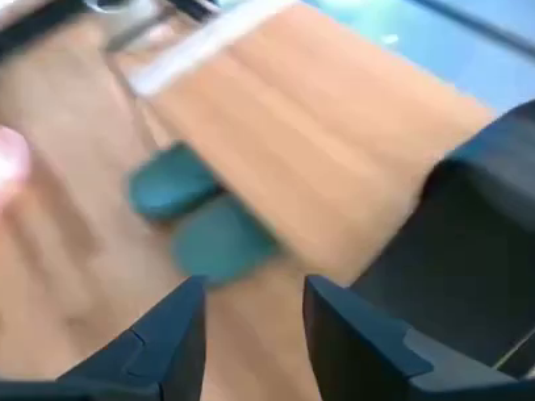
Please say whether the black slide seen at column 529, row 218 lies to the right of the robot's hand. yes
Say the depth of the black slide seen at column 529, row 218. I need it in centimetres. Round it. Tell me briefly. The black slide seen at column 529, row 218 is at a depth of 25 cm.
